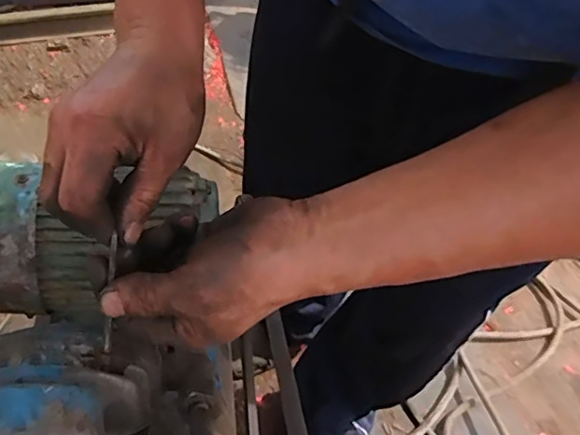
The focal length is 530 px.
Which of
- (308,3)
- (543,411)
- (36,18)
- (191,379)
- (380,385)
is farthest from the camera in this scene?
(36,18)

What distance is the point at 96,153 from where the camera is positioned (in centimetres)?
25.8

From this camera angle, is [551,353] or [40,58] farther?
[40,58]

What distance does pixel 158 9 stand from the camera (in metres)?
0.285

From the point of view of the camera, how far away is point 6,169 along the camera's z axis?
0.529m

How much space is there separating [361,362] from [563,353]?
581 mm

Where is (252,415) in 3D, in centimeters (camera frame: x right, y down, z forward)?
(-4.4, 20.9, 58.0)

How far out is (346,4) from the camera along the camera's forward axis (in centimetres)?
47.2

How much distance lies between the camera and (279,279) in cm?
28.7

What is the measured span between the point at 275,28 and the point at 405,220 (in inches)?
15.18

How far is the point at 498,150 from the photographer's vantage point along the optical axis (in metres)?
0.311

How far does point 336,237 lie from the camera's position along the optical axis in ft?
0.974

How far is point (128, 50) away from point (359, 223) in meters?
0.163

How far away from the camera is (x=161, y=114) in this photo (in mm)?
275

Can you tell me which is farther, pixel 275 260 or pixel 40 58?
pixel 40 58

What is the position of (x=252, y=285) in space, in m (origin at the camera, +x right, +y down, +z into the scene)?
(-0.021, 0.035, 0.283)

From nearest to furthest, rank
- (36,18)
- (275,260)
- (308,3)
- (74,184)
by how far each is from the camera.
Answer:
(74,184), (275,260), (308,3), (36,18)

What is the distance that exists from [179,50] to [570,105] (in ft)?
0.683

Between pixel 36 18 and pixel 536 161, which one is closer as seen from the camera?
pixel 536 161

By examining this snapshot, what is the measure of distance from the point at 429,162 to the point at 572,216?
71 mm

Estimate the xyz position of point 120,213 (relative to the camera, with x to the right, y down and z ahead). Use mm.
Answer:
(-94, -2, 284)

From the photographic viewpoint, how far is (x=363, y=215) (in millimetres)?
303

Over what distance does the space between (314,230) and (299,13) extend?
37.3 centimetres
